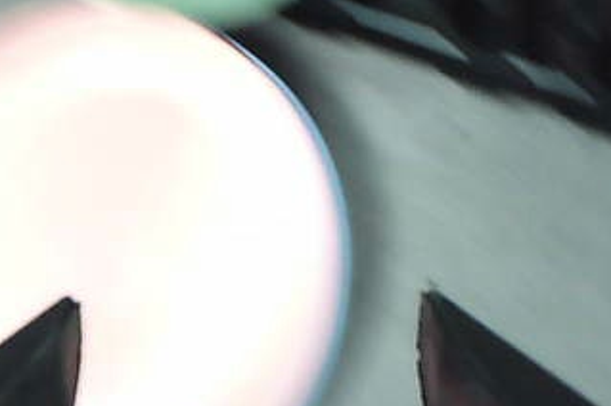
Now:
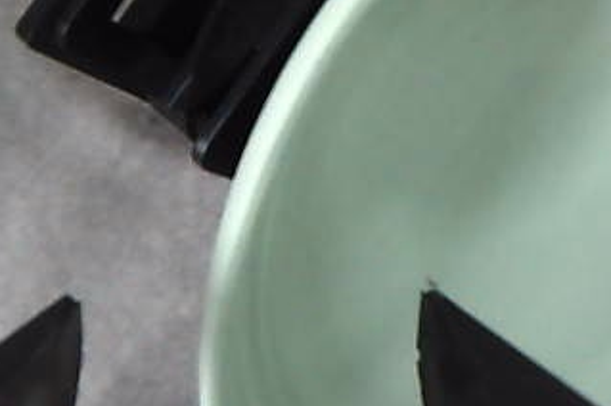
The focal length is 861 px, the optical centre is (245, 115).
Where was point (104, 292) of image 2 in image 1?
out of view
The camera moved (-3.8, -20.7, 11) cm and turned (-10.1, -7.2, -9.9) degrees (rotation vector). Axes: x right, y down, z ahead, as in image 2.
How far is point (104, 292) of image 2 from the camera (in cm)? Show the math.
Match in image 1: out of view, so can't triangulate
Depth ≈ 32.6 cm
